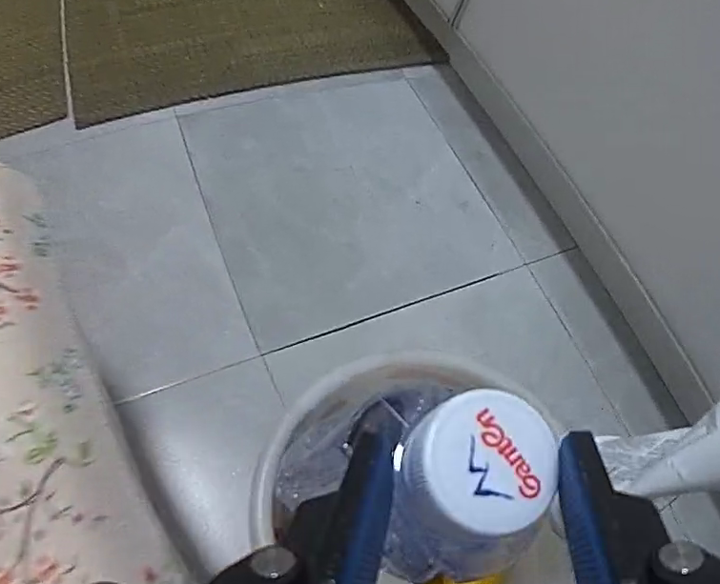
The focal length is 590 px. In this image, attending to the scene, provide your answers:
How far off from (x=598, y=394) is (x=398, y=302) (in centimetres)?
22.0

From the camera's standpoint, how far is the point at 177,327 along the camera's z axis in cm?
49.3

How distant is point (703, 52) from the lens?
0.369 metres

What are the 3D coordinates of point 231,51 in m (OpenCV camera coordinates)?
(-0.168, -0.291, 0.670)

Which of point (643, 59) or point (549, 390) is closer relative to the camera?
point (643, 59)

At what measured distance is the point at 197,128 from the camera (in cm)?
60.4

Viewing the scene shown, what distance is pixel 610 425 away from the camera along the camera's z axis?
52.8 centimetres

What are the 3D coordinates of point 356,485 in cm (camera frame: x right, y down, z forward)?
(-0.1, 3.2, 9.5)

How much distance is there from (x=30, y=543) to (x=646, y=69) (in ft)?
1.693

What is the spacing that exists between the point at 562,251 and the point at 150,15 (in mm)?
602

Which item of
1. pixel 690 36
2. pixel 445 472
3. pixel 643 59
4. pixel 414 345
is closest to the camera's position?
pixel 445 472

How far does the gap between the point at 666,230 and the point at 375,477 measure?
0.454 metres

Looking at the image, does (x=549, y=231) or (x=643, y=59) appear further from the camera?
(x=549, y=231)

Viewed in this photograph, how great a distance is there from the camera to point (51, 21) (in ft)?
2.106

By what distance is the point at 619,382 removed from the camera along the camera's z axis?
55.4cm

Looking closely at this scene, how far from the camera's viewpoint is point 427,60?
0.740m

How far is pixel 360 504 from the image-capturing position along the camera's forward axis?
0.293 feet

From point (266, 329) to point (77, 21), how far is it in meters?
0.507

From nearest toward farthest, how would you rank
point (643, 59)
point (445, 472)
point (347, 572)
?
1. point (347, 572)
2. point (445, 472)
3. point (643, 59)

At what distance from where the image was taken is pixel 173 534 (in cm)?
40.8

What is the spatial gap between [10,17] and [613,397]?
889mm

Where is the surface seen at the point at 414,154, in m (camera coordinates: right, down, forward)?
(0.058, -0.155, 0.648)

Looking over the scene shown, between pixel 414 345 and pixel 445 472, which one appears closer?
pixel 445 472
